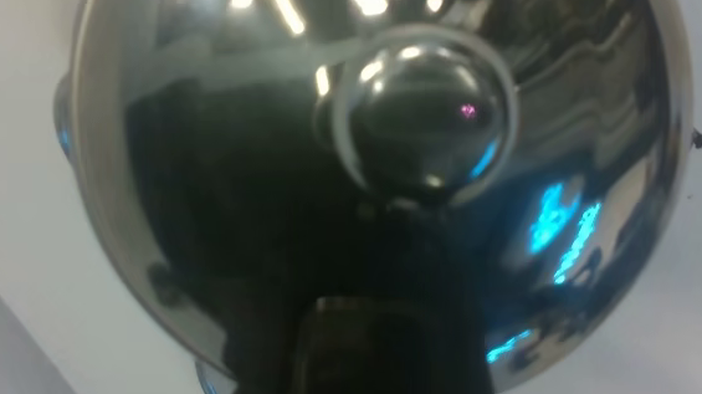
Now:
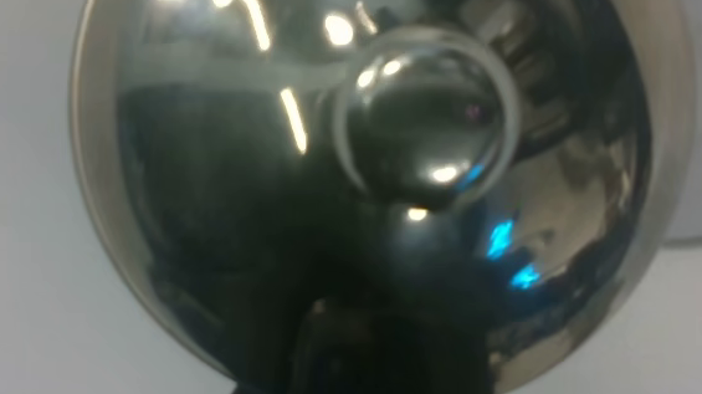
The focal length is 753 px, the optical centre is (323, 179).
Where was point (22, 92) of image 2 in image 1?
out of view
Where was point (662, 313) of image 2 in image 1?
out of view
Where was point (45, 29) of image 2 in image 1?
out of view
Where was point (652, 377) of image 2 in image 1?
out of view
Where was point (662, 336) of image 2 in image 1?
out of view
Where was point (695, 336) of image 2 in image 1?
out of view
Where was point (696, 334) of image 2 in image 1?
out of view
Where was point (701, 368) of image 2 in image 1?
out of view
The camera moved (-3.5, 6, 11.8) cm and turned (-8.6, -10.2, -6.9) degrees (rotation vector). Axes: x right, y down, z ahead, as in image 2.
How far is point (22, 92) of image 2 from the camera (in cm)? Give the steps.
Match in image 1: out of view, so can't triangulate
Estimated depth ≈ 28.9 cm
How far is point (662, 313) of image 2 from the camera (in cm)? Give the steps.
Match in image 1: out of view, so can't triangulate
Estimated depth ≈ 25.7 cm
